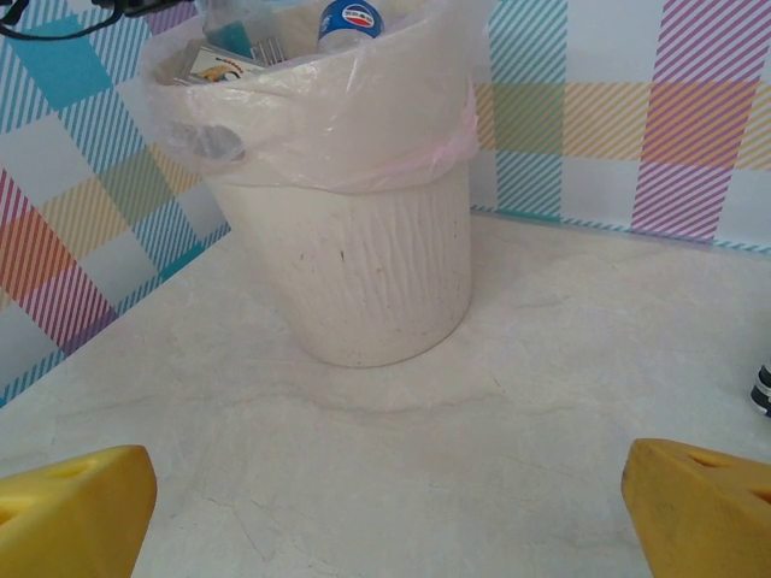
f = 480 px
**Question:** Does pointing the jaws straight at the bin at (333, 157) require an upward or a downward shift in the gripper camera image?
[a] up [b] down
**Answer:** [a] up

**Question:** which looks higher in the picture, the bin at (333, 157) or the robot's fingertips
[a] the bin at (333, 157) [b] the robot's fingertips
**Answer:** [a] the bin at (333, 157)

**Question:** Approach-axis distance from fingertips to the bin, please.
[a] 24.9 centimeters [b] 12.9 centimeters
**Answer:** [a] 24.9 centimeters

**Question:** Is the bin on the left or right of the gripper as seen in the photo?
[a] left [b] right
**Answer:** [a] left

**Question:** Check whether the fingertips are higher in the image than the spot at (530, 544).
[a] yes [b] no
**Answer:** [a] yes

